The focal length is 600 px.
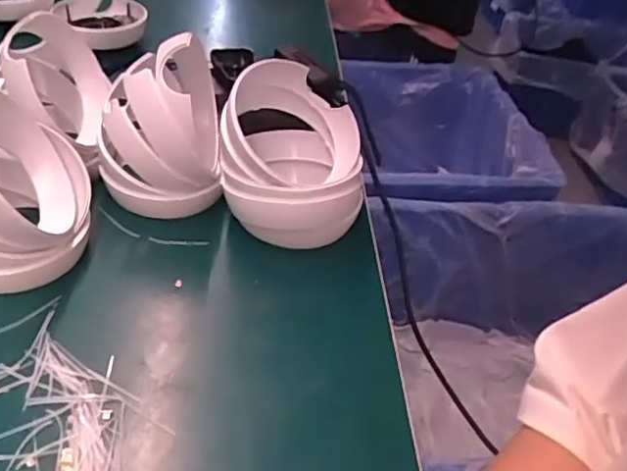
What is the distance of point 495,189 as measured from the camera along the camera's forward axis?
3.107 ft

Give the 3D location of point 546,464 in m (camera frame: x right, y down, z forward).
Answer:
(0.118, 0.117, 0.314)

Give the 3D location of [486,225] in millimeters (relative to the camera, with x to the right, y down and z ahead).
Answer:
(253, -15, 896)

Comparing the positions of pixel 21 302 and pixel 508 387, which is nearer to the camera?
pixel 21 302

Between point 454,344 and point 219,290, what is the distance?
651 millimetres

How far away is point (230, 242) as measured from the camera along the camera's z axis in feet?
1.647

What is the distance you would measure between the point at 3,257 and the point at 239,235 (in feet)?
0.618

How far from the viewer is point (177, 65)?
0.515 m

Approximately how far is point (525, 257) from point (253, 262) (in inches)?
22.88

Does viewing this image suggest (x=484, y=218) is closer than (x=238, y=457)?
No

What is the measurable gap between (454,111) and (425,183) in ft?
1.509

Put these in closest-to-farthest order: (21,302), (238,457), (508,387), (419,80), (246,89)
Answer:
(238,457) → (21,302) → (246,89) → (508,387) → (419,80)

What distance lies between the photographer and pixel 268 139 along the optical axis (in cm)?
55.3

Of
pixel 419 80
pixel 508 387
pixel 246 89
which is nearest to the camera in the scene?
pixel 246 89

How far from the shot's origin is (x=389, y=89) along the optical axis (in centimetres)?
130.2

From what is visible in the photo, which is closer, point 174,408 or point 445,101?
point 174,408

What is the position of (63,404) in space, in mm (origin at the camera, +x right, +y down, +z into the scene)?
(-156, 105, 362)

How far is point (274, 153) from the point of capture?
55.9 centimetres

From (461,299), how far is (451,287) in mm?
36

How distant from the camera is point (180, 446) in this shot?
35.4cm

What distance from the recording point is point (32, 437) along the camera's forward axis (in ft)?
1.133

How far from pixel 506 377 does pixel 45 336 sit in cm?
80.8

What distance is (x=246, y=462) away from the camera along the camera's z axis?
1.167ft
